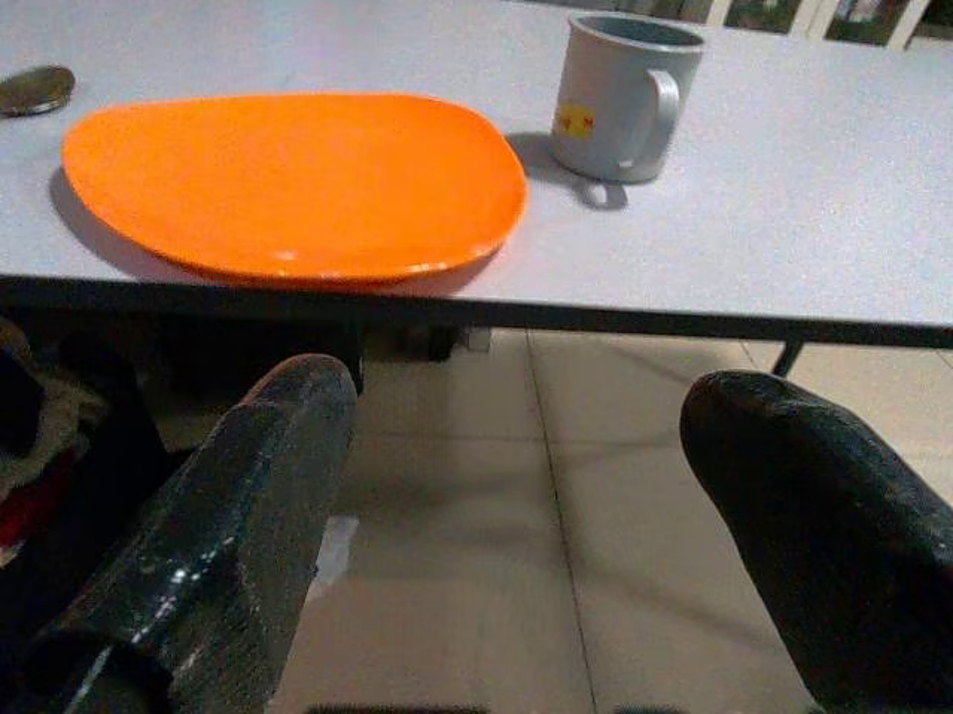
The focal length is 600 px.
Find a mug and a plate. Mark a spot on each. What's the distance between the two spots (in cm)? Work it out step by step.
Mug: at (627, 94), depth ≈ 33.5 cm
Plate: at (291, 180), depth ≈ 31.9 cm
Offset in the image plane ≈ 19.0 cm
Depth offset = 33.5 - 31.9 = 1.6 cm
Straight-line distance = sqrt(offset in the image plane^2 + depth offset^2) = sqrt(19.0^2 + 1.6^2) = 19.1 cm
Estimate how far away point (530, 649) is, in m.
0.817
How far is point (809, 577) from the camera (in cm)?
7.1
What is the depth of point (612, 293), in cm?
28.0
